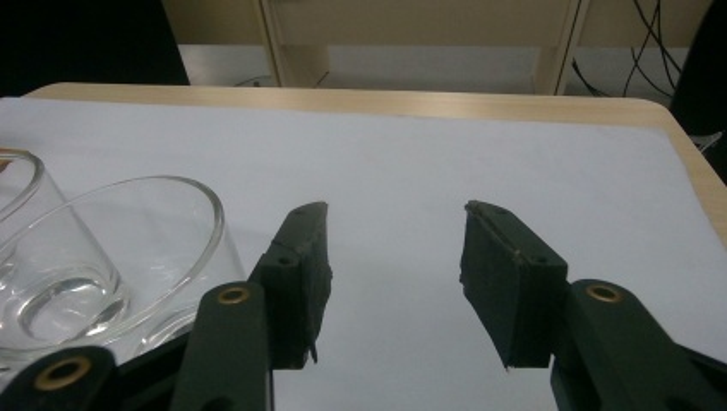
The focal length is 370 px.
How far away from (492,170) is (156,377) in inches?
9.77

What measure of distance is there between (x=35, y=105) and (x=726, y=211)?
2.204 ft

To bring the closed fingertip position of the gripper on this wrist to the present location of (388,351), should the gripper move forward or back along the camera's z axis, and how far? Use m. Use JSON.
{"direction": "forward", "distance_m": 0.058}

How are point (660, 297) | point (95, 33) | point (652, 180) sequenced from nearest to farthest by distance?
point (660, 297), point (652, 180), point (95, 33)

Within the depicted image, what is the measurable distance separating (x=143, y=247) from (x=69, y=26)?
128.1 centimetres

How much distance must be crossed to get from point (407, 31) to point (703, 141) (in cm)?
106.0

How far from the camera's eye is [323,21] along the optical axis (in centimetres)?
152.9

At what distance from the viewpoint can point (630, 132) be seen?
291 mm

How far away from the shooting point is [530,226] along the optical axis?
0.732 ft

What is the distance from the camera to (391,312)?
0.610ft

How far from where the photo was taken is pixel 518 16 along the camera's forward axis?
1.35m

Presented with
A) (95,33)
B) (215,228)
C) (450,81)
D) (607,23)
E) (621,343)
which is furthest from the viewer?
(450,81)

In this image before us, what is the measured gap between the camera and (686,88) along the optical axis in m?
1.09

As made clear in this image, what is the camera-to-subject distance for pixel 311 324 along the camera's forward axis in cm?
8.0

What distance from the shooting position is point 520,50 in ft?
7.44

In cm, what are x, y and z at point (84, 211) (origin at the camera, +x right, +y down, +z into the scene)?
(-10.4, 0.2, 13.9)

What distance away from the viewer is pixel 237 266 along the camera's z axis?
5.20 inches

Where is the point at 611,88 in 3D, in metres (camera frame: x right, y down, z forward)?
(1.162, -0.555, 1.735)

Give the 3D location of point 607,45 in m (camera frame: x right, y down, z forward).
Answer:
(0.871, -0.574, 1.318)

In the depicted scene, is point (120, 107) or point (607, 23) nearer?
point (120, 107)

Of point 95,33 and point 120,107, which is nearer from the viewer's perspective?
point 120,107

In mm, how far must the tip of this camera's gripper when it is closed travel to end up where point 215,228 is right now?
56

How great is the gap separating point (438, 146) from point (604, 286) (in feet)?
0.78

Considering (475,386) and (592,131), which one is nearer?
(475,386)

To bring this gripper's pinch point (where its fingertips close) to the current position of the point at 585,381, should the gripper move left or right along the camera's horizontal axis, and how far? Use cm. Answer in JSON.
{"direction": "right", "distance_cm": 3.0}

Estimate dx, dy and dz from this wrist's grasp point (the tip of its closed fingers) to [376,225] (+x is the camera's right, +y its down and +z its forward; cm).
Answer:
(-0.1, 0.5, 12.2)

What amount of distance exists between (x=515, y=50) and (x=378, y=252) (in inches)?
96.88
